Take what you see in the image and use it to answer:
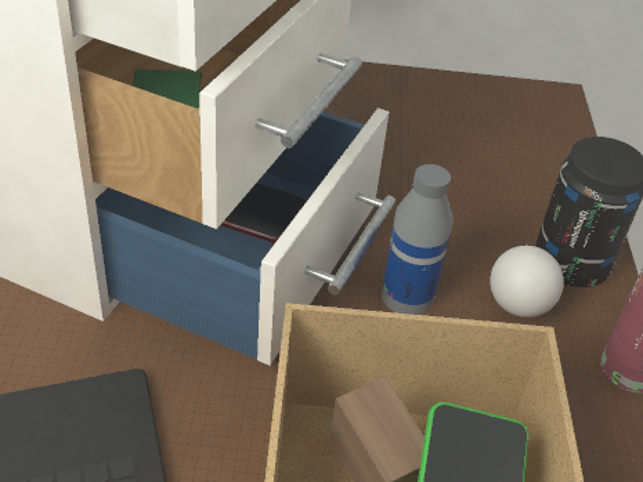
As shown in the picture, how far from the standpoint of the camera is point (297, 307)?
2.049 ft

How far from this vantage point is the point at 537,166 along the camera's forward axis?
96.8 cm

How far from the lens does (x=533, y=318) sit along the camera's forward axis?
0.80 meters

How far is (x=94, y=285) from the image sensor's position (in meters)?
0.73

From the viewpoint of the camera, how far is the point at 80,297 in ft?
2.45

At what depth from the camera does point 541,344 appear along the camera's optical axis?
635 mm

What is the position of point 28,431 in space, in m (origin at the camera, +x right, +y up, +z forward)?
(-0.225, -0.146, 0.657)

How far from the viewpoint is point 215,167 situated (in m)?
0.60

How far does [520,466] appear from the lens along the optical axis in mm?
566

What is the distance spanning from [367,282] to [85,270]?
0.26m

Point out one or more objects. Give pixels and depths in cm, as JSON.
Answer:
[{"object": "jar", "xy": [593, 209], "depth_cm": 75.6}, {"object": "block", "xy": [379, 445], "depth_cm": 57.4}, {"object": "ball", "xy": [526, 281], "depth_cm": 75.2}]

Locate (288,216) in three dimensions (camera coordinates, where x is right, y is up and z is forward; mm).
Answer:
(-33, 25, 841)
